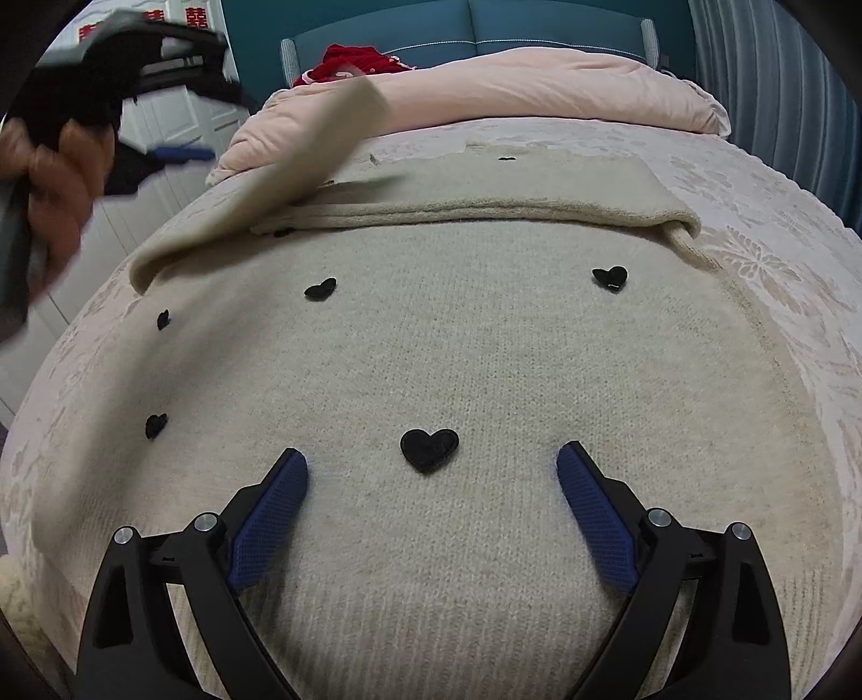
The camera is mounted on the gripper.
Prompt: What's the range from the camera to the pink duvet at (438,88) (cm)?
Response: roughly 62.8 centimeters

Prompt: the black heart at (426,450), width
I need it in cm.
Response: roughly 1.6 centimeters

